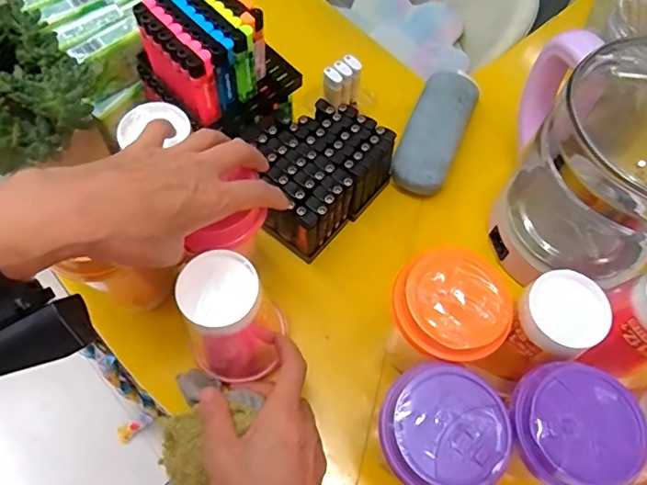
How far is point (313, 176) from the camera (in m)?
0.465
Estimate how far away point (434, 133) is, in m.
0.529
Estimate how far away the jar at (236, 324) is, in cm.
39.5
